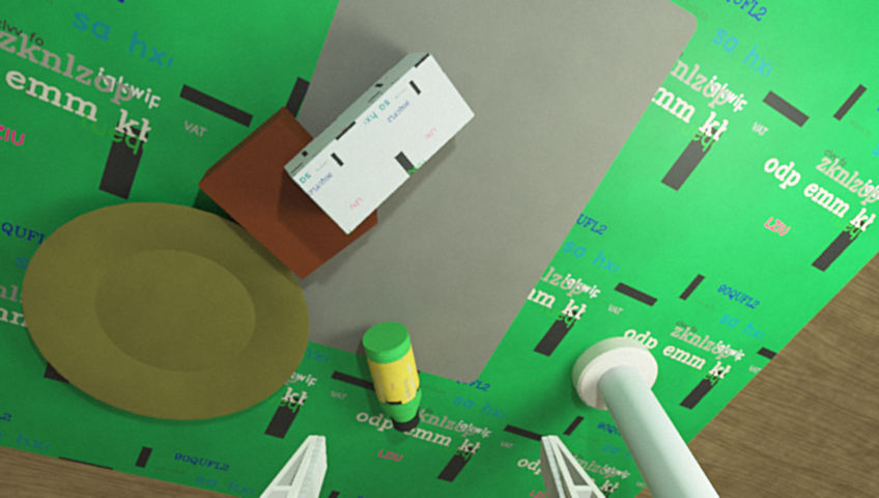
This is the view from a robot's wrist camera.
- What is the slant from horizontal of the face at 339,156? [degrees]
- 18 deg
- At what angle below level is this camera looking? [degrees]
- 59 deg
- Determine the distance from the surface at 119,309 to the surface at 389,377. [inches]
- 9.9 inches
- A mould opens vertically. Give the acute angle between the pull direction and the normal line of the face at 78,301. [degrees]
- 19 deg
